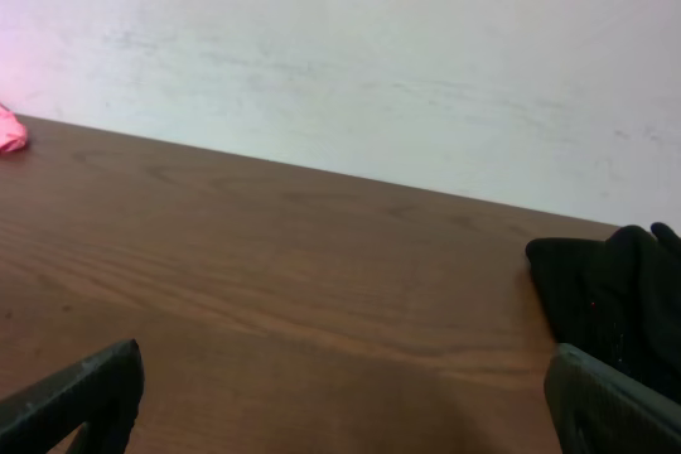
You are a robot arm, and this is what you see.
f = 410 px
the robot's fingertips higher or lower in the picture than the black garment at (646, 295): lower
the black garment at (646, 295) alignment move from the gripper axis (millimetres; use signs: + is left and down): (-222, 101)
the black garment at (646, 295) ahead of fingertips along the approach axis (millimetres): 181
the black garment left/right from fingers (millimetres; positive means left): -222
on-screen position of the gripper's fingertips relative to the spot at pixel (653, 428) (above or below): above
